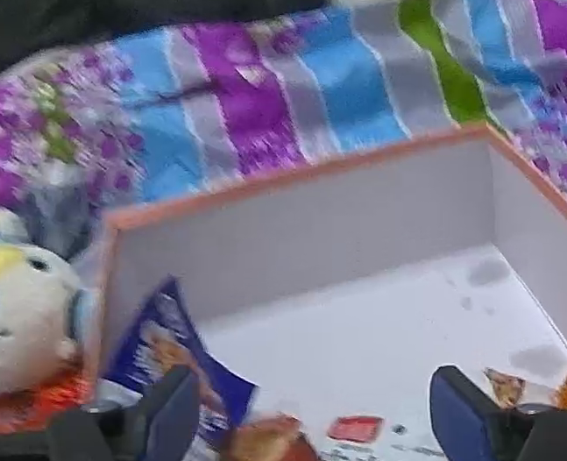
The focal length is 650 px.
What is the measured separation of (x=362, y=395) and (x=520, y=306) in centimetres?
14.6

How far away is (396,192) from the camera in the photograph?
51.7 cm

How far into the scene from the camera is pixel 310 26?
778 millimetres

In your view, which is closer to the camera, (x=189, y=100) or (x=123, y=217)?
(x=123, y=217)

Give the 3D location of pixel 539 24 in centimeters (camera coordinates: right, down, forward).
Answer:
(33.0, -26.7, 76.7)

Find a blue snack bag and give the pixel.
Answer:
[163, 328]

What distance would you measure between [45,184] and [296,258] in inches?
11.49

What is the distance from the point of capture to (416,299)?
520mm

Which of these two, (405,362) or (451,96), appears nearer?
(405,362)

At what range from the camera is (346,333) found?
1.666 ft

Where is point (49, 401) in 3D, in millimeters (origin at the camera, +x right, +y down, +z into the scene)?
(-180, 131, 465)

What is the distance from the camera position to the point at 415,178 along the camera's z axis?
51.1cm

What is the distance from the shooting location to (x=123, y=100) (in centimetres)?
75.5

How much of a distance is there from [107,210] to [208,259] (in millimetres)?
229

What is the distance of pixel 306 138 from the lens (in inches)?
29.78

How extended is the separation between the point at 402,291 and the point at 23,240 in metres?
0.354

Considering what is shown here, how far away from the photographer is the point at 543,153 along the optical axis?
630mm

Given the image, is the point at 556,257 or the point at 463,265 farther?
the point at 463,265
